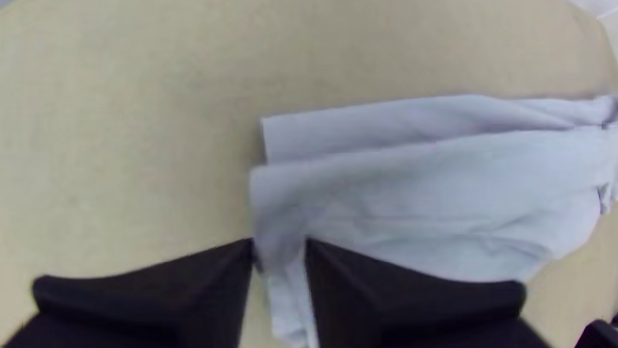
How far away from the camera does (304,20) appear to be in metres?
0.185

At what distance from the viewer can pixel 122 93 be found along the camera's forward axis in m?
0.154

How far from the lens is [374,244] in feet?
0.562

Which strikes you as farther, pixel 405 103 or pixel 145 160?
pixel 405 103

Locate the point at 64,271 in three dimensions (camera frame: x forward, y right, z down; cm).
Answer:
(13.6, -15.7, 6.6)

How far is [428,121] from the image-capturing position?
0.187 metres

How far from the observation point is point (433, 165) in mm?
179

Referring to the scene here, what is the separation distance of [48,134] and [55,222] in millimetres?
59

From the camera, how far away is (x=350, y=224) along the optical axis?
0.168 metres

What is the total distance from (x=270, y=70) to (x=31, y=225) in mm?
196

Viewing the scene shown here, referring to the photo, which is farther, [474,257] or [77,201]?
[474,257]

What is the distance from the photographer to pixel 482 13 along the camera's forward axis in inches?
9.08

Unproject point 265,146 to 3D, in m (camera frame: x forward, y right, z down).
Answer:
(0.167, -0.025, -0.015)

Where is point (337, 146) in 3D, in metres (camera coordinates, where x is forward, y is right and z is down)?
(0.174, 0.017, -0.016)

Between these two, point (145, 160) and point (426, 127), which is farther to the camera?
point (426, 127)

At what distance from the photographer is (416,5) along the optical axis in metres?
0.209

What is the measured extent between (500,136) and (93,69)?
296mm

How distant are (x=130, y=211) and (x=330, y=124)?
13.0 cm

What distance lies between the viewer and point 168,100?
16.1cm

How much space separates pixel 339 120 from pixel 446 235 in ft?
0.341

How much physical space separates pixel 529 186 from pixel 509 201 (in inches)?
1.17
